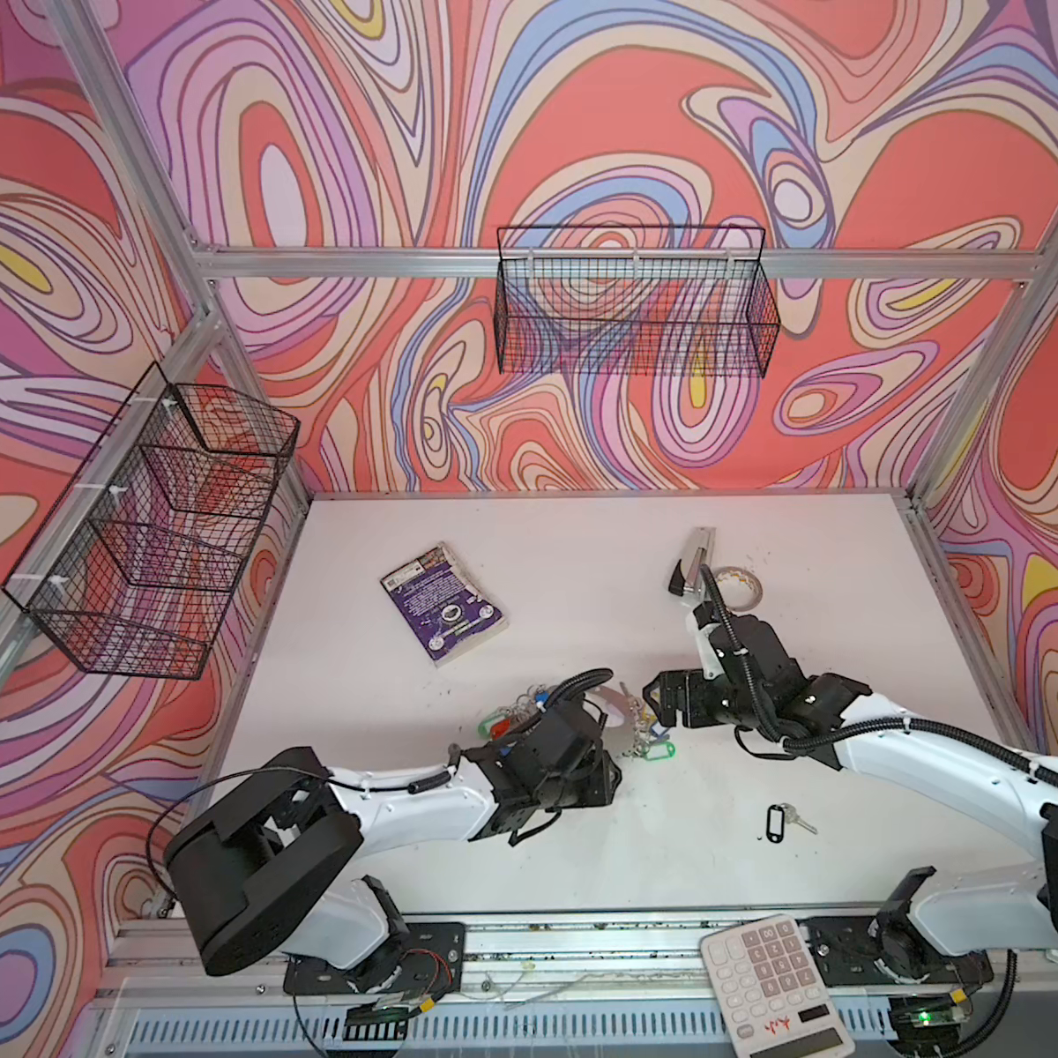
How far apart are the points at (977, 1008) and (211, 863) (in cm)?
79.6
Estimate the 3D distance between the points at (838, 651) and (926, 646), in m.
0.147
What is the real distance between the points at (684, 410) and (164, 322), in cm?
80.1
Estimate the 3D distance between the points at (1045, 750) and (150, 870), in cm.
111.0
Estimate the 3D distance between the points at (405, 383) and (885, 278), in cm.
78.3
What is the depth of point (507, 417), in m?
1.156
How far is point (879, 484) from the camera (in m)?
1.293
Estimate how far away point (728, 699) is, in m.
0.724
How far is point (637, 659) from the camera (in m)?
0.986
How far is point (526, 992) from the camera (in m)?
0.734
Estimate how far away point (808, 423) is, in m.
1.182
